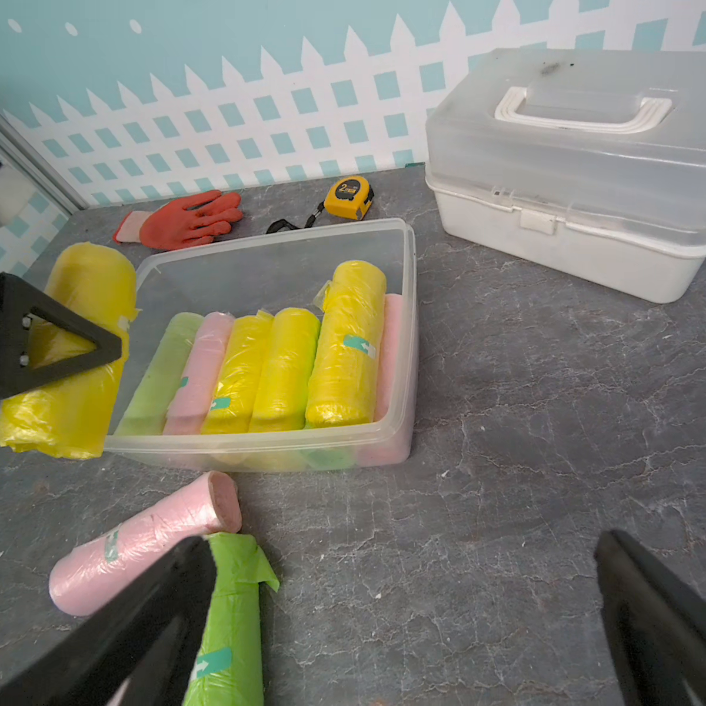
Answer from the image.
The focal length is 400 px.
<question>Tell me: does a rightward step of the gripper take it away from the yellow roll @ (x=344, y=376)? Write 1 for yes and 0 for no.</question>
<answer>1</answer>
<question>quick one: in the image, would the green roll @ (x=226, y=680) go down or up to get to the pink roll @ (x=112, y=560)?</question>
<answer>Up</answer>
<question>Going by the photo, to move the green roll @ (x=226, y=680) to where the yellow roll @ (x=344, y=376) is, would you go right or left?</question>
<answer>Right</answer>
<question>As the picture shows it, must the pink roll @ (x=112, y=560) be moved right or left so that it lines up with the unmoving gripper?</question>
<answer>Right</answer>
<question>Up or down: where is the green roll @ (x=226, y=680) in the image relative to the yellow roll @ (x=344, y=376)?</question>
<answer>Down</answer>
